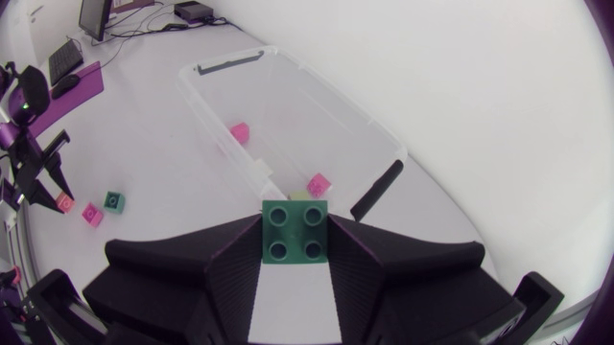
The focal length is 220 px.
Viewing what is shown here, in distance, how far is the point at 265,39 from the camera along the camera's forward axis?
2.321 feet

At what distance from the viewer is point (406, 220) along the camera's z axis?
0.411m

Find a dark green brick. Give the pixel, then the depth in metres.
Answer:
(295, 235), 0.095 metres

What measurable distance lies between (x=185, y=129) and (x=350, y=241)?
0.430 m

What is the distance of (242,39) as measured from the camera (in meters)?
0.697

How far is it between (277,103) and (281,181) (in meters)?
0.144

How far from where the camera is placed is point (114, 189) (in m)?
0.288

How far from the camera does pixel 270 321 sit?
0.250 metres

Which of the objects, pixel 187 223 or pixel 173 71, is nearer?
pixel 187 223

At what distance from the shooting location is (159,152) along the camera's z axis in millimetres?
358

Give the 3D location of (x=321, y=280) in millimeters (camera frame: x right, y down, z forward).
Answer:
(37, 187, 306)

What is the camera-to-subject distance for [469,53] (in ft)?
1.025

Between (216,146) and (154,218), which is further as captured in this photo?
(216,146)

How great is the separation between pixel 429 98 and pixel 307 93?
31.8cm

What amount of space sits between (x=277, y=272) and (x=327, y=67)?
21.76 inches

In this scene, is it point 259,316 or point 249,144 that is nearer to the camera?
point 259,316

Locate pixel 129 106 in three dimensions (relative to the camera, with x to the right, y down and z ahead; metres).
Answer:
(-0.406, -0.132, 0.399)

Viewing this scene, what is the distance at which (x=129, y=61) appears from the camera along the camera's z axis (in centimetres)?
49.6
